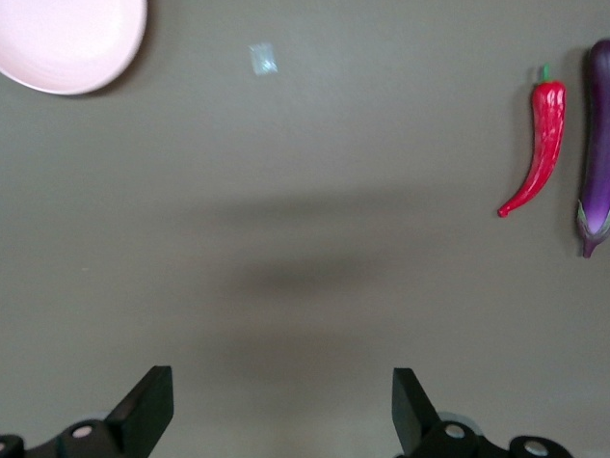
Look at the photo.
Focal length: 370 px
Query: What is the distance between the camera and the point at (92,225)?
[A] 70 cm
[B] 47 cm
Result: B
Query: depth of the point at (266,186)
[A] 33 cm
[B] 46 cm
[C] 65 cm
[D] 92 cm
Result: B
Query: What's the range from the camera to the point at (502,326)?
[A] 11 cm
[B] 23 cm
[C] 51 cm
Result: C
